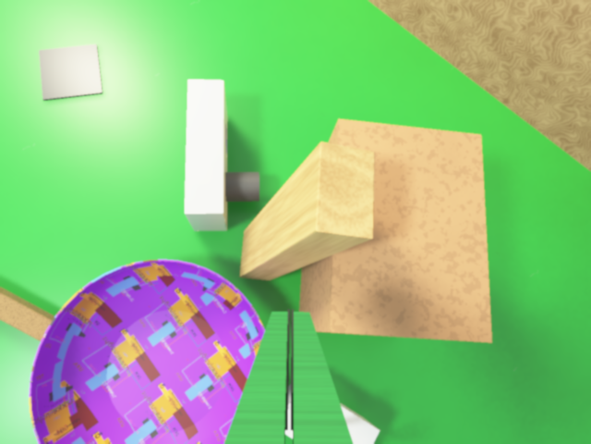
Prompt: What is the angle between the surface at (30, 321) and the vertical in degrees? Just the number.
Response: 90

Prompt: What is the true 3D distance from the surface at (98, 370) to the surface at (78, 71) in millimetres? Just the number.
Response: 279

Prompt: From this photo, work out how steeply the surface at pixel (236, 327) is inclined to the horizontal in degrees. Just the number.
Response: 40

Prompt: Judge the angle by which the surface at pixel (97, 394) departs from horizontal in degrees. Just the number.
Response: 31

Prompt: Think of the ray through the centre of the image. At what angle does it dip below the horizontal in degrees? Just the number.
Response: 75

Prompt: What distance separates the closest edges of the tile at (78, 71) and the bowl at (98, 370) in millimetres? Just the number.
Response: 186

